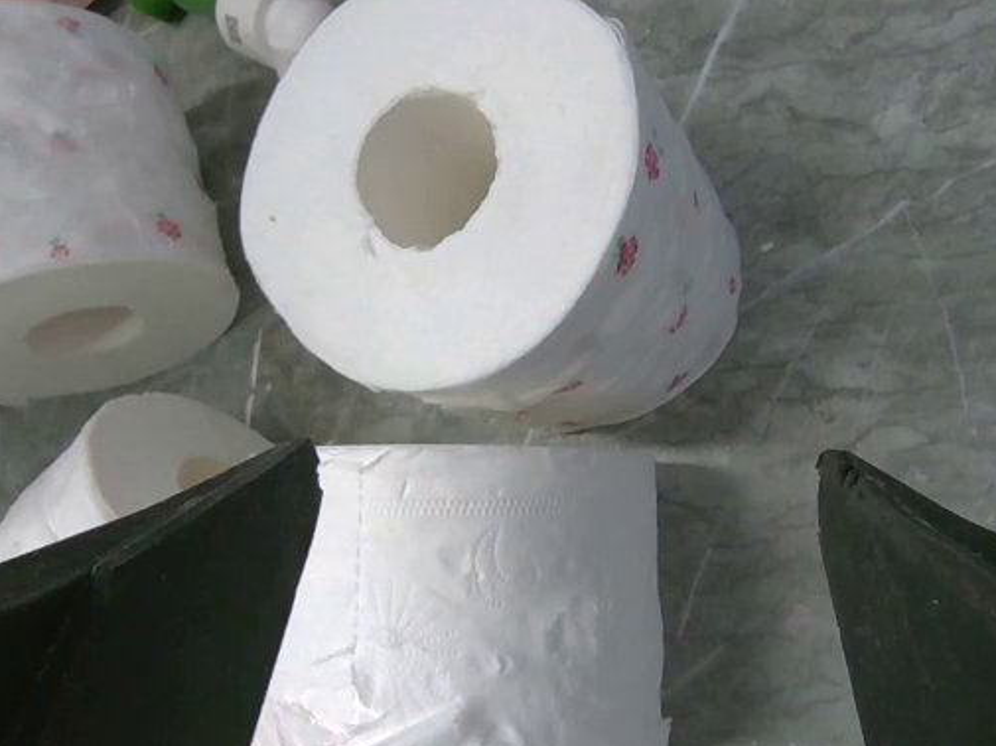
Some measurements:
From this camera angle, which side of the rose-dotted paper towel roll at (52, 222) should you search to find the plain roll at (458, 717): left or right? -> right
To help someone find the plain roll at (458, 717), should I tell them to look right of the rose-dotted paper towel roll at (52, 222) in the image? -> yes
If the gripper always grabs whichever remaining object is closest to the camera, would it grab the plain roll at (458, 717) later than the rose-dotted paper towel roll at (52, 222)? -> no
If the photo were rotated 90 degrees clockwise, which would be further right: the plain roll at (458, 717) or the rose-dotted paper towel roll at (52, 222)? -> the rose-dotted paper towel roll
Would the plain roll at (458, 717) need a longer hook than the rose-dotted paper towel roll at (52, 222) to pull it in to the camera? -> no
